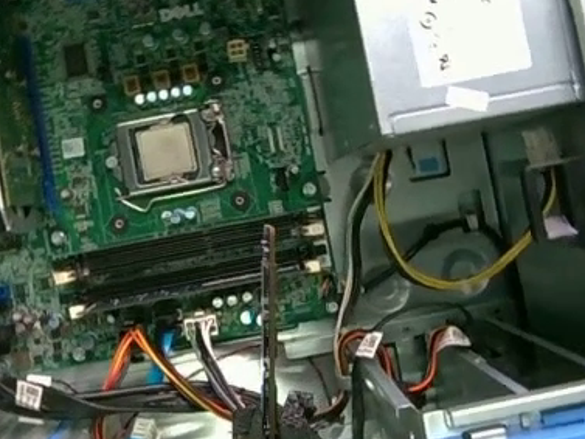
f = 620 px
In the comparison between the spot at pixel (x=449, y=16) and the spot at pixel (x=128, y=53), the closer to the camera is the spot at pixel (x=449, y=16).
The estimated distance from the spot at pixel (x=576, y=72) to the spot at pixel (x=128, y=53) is 24.8 cm.
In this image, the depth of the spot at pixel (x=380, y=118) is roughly 23.8 cm.
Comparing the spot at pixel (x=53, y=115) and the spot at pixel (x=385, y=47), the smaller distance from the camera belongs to the spot at pixel (x=385, y=47).
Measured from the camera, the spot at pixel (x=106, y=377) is 32.8 cm away.
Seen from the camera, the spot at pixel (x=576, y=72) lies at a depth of 24.2 cm.
